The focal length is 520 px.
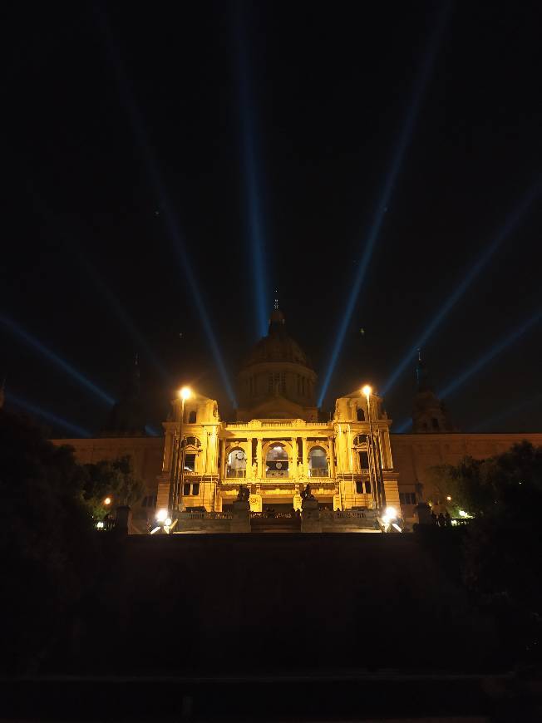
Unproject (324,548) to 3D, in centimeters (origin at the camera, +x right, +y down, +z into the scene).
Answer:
(249, 866, 2405)

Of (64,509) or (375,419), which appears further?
(375,419)

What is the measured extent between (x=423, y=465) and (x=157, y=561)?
3898 centimetres

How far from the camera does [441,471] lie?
151 feet

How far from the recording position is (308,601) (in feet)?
70.4

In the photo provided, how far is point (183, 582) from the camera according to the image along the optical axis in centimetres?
2236

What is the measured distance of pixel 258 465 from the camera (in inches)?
1892

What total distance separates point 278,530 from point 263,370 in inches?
1215

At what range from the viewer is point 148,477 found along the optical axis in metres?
55.7

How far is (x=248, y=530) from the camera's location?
3095cm

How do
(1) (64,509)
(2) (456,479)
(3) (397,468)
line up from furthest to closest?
(3) (397,468)
(2) (456,479)
(1) (64,509)

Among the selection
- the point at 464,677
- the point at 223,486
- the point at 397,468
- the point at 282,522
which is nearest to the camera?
the point at 464,677

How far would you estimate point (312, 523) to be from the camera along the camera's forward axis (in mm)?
30984

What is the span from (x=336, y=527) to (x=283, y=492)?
14238 mm

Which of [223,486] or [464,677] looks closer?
[464,677]

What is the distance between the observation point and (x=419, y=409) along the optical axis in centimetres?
6662

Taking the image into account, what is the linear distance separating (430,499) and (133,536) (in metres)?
32.0

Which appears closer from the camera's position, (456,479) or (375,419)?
(456,479)

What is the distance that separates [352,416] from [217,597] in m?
30.7

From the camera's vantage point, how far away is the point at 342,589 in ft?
72.1

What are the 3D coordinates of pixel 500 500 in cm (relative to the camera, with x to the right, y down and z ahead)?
(920, 557, 2073)

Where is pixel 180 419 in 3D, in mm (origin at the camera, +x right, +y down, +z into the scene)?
(-5945, 3808, 34156)

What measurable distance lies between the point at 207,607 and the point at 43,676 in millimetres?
6281
